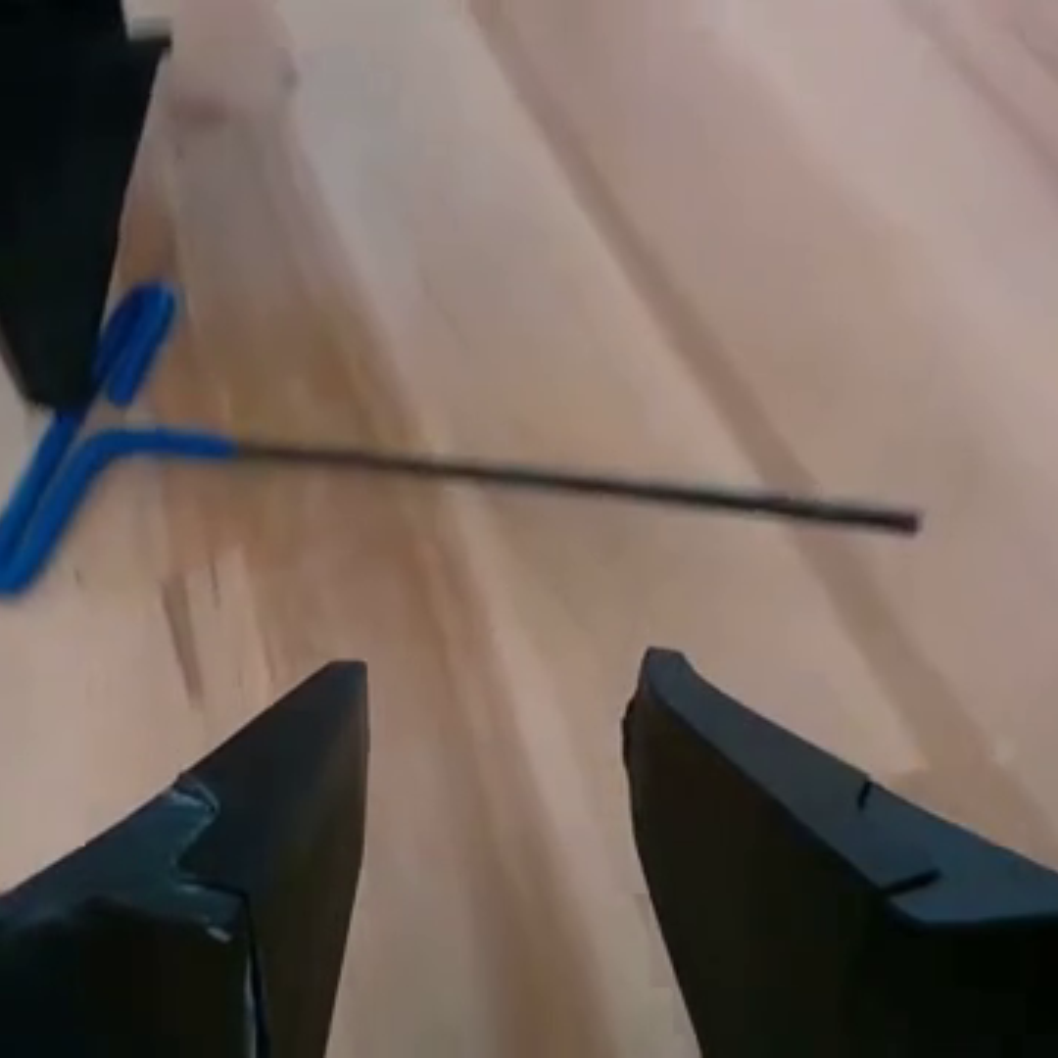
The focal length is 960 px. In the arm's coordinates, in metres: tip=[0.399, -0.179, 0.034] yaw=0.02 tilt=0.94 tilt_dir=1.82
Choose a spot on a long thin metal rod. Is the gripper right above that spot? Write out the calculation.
Long thin metal rod: at (836, 512)
Spot straight below the gripper: (568, 796)
Error right in the picture ≈ 0.046 m
Error up in the picture ≈ 0.040 m
Picture right, in the arm's axes = (cos(yaw), sin(yaw)) = (cos(0.02), sin(0.02)) = (1.000, 0.020)
Picture up, in the arm's axes = (-sin(yaw), cos(yaw)) = (-0.020, 1.000)
Move = error right * picture right + error up * picture up = 0.046 * (1.000, 0.020) + 0.040 * (-0.020, 1.000) = (0.045, 0.041) m
New position = tip + move = (0.399, -0.179) + (0.045, 0.041) = (0.444, -0.138) m
Length of the move = sqrt(0.045^2 + 0.041^2) = 0.061 m
Lined up (within 0.02 m)? 0.061 >= 0.02, so no
